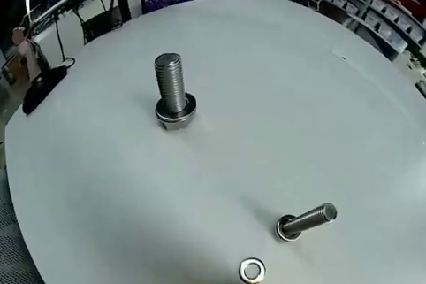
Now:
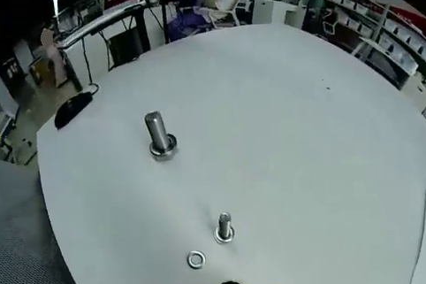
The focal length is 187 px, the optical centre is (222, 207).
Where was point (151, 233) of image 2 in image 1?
[175, 238]
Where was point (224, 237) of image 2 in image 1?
[287, 232]
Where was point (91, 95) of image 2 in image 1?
[66, 69]
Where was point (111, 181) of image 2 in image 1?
[100, 167]
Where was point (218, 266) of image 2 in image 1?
[281, 272]
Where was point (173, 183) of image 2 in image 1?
[197, 159]
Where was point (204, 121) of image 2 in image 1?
[223, 79]
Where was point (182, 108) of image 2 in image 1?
[189, 66]
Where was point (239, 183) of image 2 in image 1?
[288, 156]
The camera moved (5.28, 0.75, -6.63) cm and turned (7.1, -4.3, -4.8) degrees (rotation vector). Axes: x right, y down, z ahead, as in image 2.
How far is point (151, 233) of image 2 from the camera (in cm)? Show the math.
Same point in image 1: (175, 238)
Lens distortion: too large to triangulate
Depth ≈ 19.7 cm
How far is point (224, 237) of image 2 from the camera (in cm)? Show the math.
Same point in image 1: (287, 232)
Lens distortion: small
With the camera's turn undone = (287, 232) rotated by (-7.1, 4.3, 4.8) degrees = (302, 264)
Disparity in x = 302 - 224 = 78 px
Pixels from centre = 302 - 222 = 80 px
Depth = (focal length * move right - pixels from centre * move ahead) / disparity = (187 * 5.28 - 80 * (-6.63)) / 78 = (987.36 - (-530.4)) / 78 = 1517.76 / 78 = 19.5 cm
